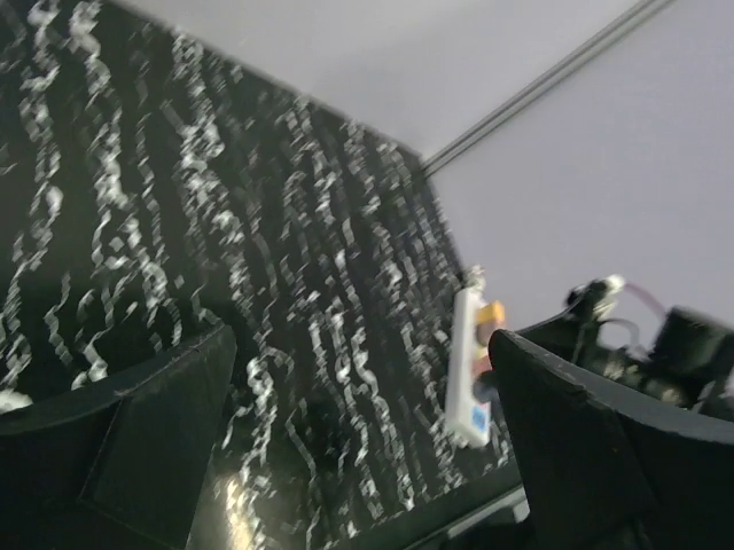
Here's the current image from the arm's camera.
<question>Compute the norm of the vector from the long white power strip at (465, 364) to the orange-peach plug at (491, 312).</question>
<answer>14.7 centimetres.</answer>
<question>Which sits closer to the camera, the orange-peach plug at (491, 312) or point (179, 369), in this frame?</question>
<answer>Point (179, 369).</answer>
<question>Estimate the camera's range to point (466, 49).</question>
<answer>81.4 centimetres.</answer>
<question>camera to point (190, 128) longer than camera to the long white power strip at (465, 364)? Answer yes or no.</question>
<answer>No.</answer>
